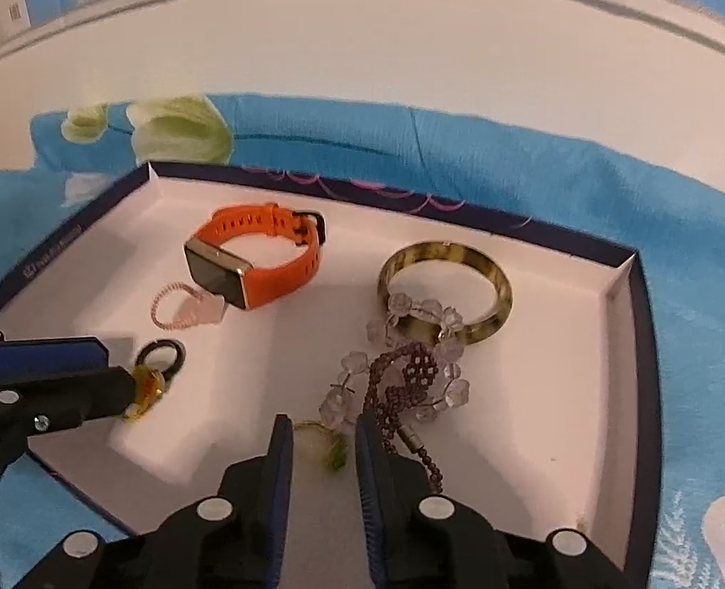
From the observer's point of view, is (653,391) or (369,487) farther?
(653,391)

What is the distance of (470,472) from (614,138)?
0.224 metres

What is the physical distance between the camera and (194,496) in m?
0.131

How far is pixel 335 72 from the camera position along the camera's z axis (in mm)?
279

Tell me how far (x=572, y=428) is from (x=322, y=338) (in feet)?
0.356

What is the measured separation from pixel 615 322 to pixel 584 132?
131 millimetres

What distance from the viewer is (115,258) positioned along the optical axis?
0.229 m

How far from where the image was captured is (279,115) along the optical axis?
0.973 ft

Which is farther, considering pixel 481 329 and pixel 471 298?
pixel 471 298

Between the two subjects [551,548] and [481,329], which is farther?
[481,329]

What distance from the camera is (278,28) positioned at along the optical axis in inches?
10.56

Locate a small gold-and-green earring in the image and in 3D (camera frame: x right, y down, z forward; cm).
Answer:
[323, 449], at (-1.3, 5.4, 14.6)

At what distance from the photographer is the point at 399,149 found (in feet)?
0.891

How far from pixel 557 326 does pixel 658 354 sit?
0.055 metres

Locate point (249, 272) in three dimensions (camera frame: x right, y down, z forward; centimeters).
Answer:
(-4.8, -1.0, 18.1)

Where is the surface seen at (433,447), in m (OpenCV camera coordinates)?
(0.026, 0.053, 0.146)

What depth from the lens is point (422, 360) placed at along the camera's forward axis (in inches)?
6.24

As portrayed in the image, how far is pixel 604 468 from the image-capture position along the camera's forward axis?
0.135 m
